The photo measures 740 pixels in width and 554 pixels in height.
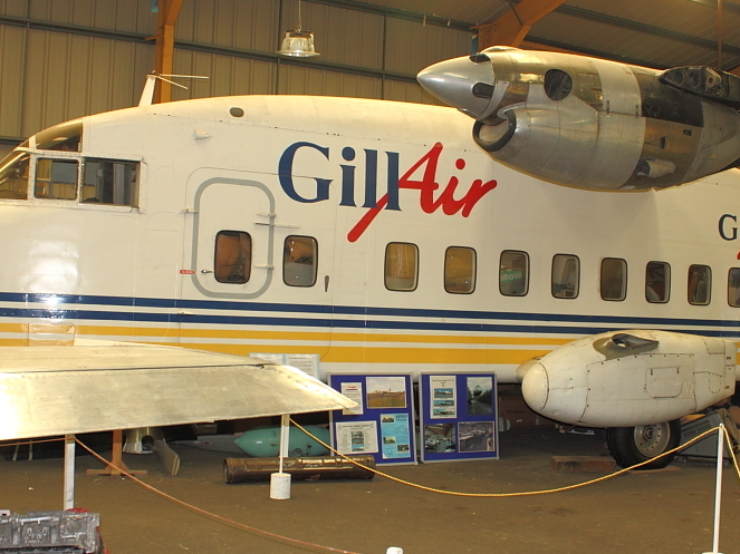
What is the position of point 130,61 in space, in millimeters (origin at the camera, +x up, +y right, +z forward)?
(4822, -5370, 19328)

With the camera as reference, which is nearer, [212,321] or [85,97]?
[212,321]

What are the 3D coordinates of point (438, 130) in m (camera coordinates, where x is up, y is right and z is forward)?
(1.79, 0.83, 10.51)

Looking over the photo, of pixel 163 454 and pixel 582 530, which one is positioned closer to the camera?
pixel 582 530

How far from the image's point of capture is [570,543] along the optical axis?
7268mm

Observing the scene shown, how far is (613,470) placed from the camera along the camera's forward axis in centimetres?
1040

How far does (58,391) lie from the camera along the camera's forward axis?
3.92m

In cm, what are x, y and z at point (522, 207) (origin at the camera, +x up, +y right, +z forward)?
(86, 191, 1070)

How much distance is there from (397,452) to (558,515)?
2382 mm

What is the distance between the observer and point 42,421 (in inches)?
141

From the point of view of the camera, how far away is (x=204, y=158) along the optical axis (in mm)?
9418

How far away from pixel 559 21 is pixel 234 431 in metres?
15.9

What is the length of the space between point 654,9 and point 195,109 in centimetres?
1598

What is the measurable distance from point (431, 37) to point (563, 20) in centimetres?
340

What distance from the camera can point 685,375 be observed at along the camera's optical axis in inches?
391

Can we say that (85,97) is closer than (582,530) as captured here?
No

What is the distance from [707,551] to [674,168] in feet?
14.9

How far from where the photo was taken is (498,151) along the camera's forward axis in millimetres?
9365

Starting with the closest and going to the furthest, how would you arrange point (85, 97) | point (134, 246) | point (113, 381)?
point (113, 381) < point (134, 246) < point (85, 97)

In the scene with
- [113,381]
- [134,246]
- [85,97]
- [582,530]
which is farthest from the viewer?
[85,97]

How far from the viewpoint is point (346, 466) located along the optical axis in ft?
30.3

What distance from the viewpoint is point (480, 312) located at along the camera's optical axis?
1043 centimetres

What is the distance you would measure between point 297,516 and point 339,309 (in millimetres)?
2734
